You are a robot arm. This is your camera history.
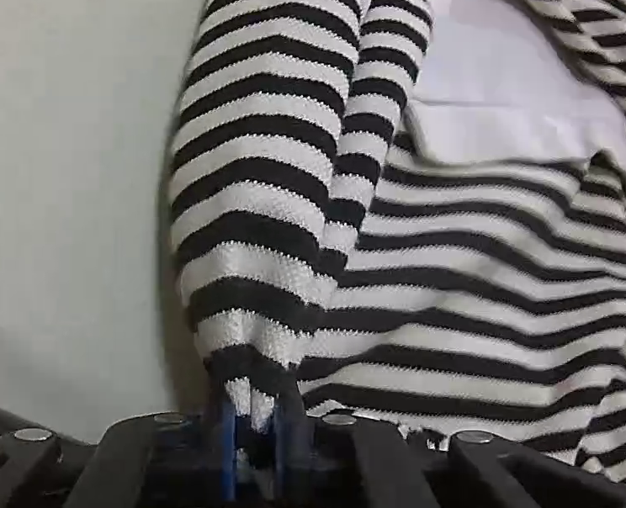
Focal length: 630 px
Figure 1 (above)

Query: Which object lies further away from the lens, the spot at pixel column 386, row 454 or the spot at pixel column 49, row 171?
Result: spot at pixel column 49, row 171
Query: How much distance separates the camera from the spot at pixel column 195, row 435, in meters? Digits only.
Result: 0.11
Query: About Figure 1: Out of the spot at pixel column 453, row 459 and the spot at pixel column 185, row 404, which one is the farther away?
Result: spot at pixel column 185, row 404
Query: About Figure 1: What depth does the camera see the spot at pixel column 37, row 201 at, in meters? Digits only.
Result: 0.18
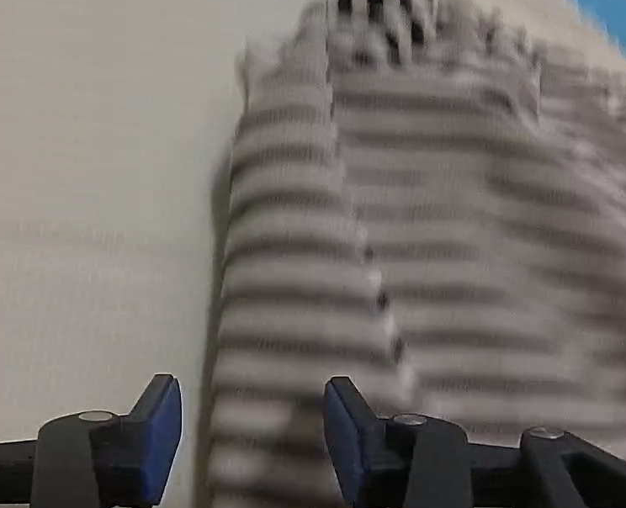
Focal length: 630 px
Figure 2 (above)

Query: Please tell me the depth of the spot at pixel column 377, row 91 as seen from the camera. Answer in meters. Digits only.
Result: 0.21
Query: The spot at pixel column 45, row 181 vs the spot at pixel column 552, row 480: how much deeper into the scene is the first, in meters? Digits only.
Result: 0.13
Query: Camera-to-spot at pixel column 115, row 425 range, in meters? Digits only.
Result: 0.10
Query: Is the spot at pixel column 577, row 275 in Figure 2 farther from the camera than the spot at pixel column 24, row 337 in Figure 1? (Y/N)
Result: Y
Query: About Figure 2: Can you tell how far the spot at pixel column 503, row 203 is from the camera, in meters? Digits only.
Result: 0.21
